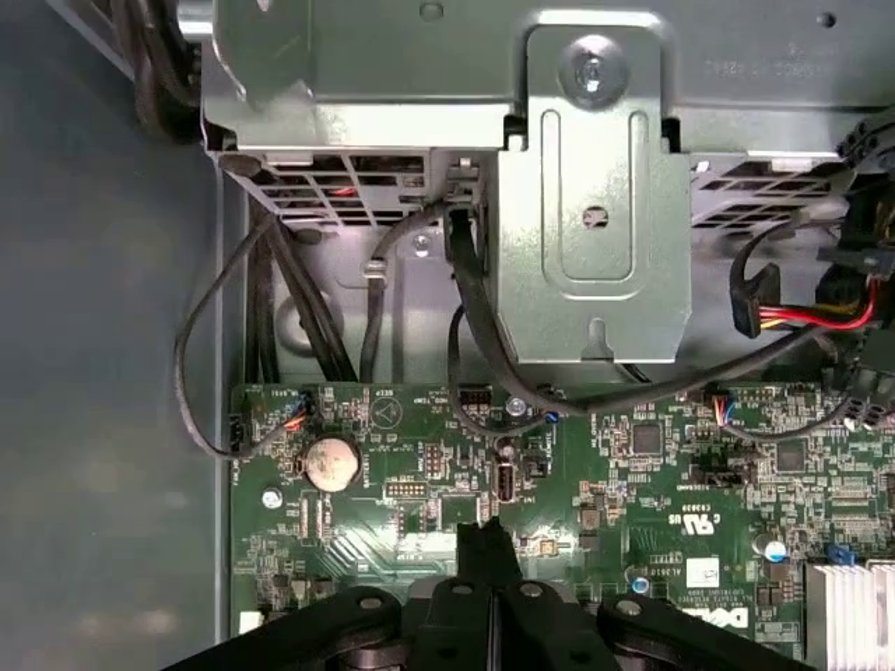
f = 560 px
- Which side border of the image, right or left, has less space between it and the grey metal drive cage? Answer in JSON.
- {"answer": "right"}
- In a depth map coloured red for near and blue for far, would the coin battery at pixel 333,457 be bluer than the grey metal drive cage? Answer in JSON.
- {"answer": "yes"}
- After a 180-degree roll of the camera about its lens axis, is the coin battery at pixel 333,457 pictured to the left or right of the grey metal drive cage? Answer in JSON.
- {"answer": "right"}
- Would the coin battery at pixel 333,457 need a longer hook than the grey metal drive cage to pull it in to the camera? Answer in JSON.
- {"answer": "yes"}
